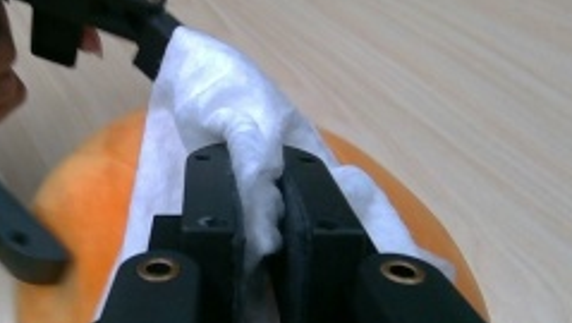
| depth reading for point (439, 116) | 300 mm |
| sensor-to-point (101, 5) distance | 165 mm |
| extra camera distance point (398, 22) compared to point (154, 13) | 193 mm |
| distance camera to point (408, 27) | 355 mm |
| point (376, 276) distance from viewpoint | 68 mm |
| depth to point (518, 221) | 256 mm |
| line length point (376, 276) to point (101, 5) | 138 mm |
